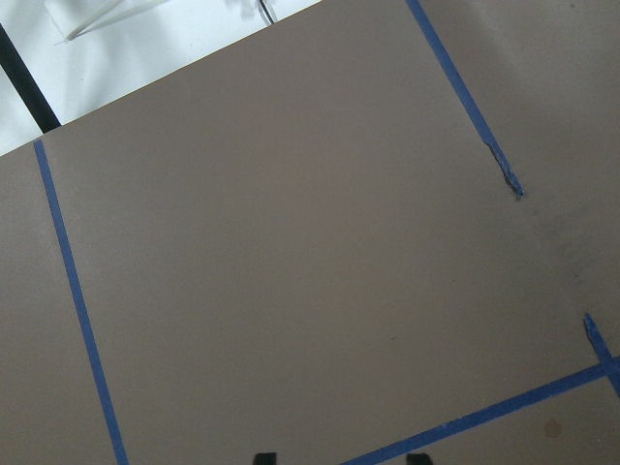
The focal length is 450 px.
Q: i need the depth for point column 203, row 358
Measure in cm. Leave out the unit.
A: 39.7
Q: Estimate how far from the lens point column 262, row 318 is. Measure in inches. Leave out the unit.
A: 15.5
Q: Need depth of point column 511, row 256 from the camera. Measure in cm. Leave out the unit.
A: 36.8
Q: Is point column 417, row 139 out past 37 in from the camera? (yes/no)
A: no
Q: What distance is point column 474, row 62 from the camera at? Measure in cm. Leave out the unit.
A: 40.5
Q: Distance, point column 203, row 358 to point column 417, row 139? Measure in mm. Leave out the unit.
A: 270
